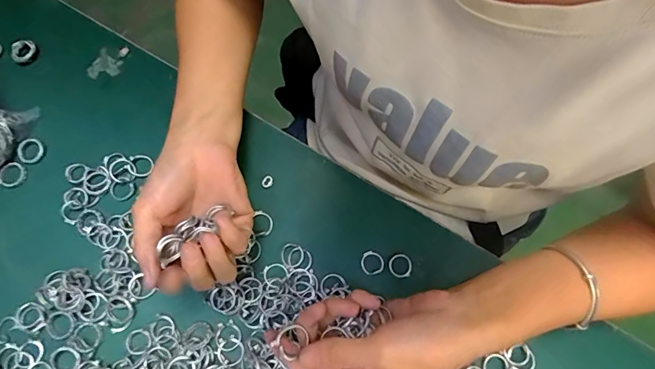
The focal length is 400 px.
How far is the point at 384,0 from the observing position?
0.23 m

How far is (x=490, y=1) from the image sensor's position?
0.20m

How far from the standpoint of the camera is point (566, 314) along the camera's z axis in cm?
26.9

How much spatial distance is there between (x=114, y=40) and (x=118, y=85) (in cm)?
4.7

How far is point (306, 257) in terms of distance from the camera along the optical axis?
0.35 meters

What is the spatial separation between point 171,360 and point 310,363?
0.455 ft

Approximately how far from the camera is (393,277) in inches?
13.62

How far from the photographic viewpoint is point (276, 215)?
1.197 ft

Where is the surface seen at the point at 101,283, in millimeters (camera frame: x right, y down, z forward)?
(-196, 85, 344)

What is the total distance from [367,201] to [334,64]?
0.457 feet

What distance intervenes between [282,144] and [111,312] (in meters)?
0.21

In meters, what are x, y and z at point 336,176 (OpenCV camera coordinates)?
(0.009, -0.008, 0.377)

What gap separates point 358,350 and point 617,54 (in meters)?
0.21

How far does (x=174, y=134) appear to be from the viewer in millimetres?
302

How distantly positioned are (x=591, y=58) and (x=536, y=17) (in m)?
0.03

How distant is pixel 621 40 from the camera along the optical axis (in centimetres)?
17.9

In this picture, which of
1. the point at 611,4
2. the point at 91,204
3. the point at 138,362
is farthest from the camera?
the point at 91,204

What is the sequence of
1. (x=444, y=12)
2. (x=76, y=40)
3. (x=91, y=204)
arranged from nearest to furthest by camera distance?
(x=444, y=12)
(x=91, y=204)
(x=76, y=40)

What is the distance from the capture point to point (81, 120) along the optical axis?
0.40 m

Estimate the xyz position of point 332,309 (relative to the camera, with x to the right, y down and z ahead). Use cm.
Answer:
(0.4, 8.5, 27.1)

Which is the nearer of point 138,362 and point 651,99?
point 651,99

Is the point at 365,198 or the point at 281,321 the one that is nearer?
the point at 281,321

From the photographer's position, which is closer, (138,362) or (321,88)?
(138,362)
